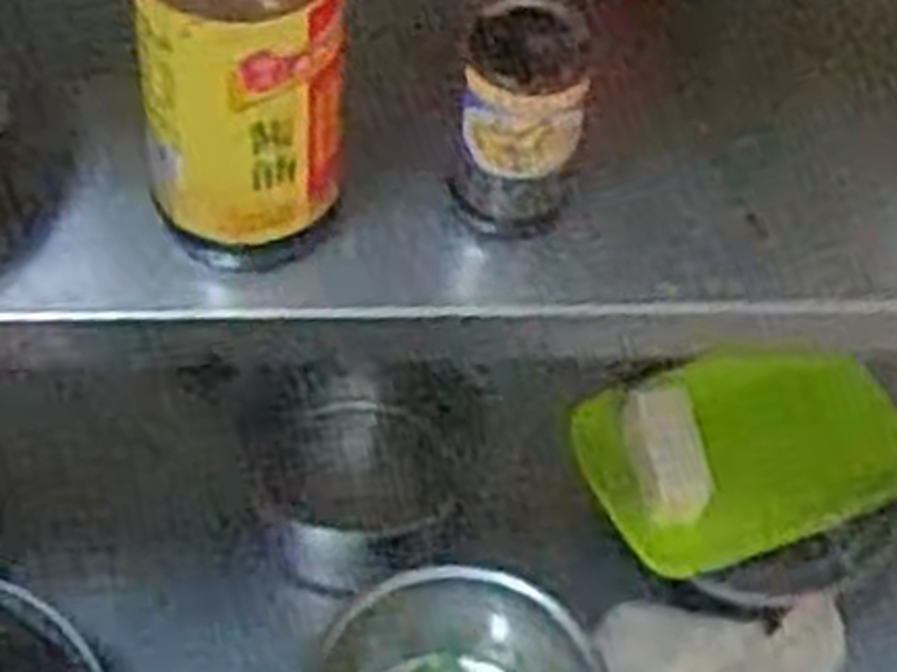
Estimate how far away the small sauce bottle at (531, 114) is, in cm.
58.3
